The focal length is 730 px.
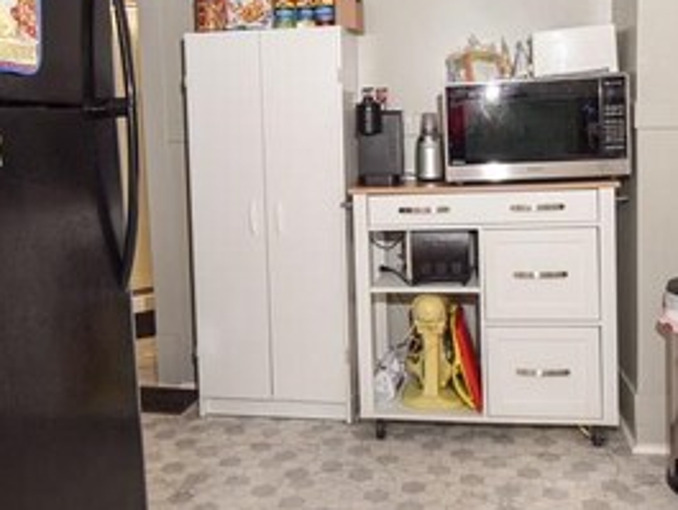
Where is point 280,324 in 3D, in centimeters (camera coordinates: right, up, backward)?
(-22, -25, -280)

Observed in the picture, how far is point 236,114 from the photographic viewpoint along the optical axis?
269 centimetres

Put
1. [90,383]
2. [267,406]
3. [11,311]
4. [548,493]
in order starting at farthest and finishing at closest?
[267,406] → [548,493] → [90,383] → [11,311]

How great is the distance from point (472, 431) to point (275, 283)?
2.98 feet

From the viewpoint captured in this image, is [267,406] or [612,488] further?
[267,406]

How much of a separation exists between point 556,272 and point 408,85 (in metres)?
1.02

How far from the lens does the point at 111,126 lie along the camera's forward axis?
1.62 meters

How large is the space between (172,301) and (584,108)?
76.8 inches

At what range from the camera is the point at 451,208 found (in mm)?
2513

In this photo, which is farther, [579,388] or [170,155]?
[170,155]

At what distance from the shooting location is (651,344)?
2452mm

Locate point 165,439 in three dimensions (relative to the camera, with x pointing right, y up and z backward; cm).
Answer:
(-63, -66, -279)

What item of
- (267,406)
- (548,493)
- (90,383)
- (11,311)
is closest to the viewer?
(11,311)

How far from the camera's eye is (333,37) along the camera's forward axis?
101 inches

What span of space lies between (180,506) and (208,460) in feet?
0.99

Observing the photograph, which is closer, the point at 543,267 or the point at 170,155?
the point at 543,267

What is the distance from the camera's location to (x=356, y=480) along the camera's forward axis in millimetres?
2400

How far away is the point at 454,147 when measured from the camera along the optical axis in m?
2.56

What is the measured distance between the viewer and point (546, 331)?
2.50 m

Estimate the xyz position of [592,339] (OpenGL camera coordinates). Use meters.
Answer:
(0.86, -0.28, -2.47)

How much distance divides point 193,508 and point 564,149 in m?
1.66

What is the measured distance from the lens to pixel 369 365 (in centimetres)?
269

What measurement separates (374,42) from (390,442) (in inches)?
62.2
